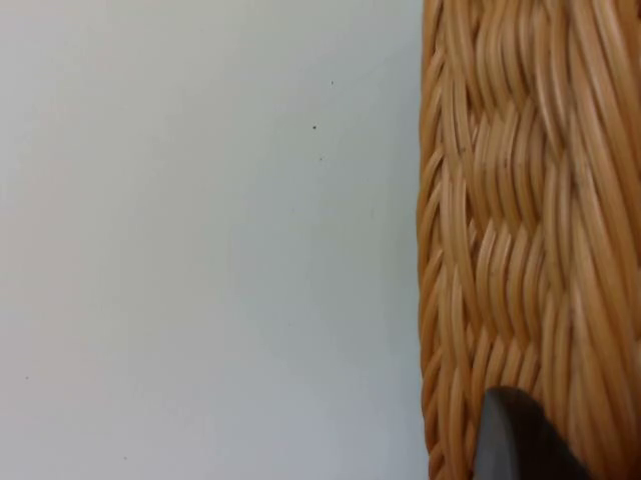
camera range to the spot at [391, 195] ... 33.5 cm
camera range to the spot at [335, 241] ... 31.7 cm
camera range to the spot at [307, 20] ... 31.4 cm
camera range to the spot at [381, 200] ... 33.2 cm
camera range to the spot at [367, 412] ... 32.3 cm
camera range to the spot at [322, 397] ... 31.1 cm
